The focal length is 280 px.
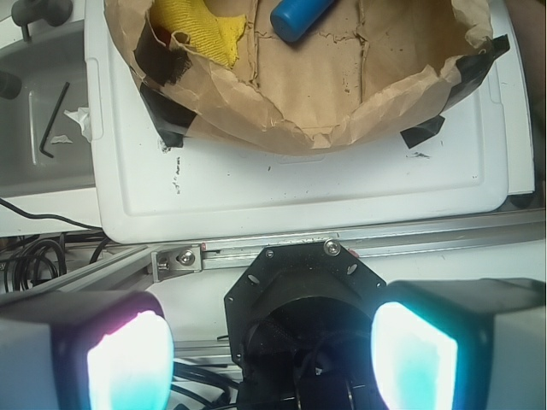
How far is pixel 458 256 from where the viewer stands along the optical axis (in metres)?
0.272

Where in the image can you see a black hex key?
(50, 122)

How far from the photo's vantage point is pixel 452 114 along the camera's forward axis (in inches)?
10.67

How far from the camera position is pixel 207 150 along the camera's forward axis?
28.1 centimetres

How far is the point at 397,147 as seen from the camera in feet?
0.893
